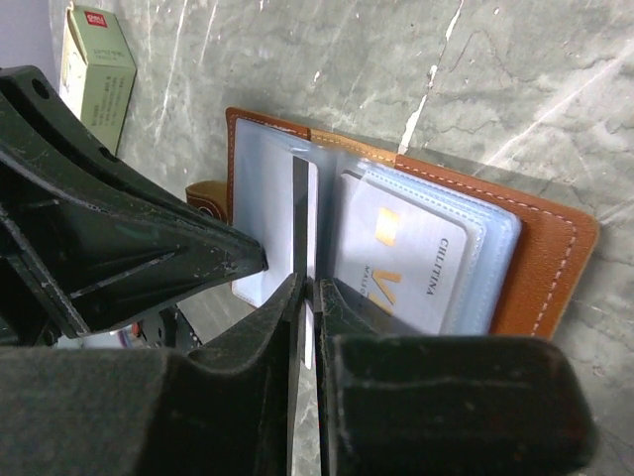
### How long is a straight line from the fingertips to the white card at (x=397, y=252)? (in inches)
1.6

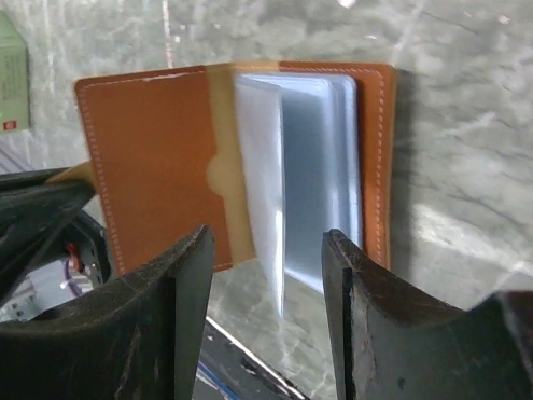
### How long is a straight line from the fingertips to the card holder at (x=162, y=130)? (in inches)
3.2

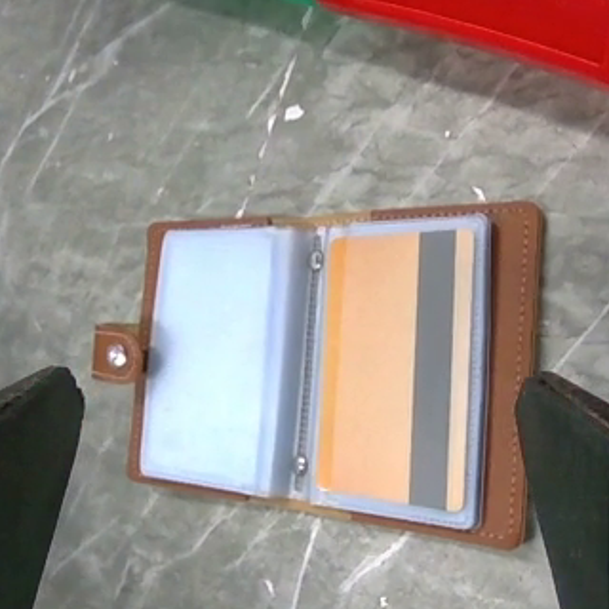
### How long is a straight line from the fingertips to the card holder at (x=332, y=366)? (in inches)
4.1

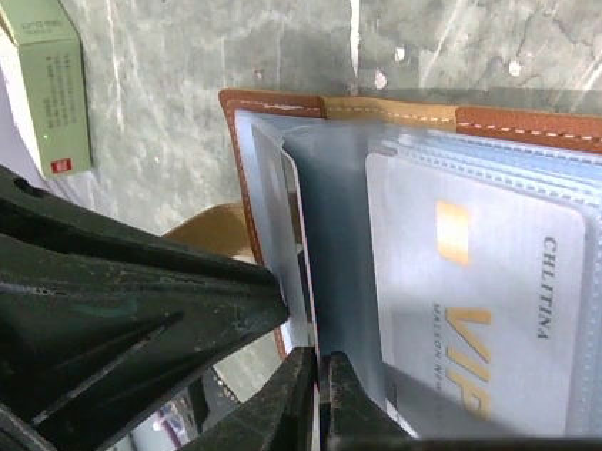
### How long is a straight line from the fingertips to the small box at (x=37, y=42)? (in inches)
10.0

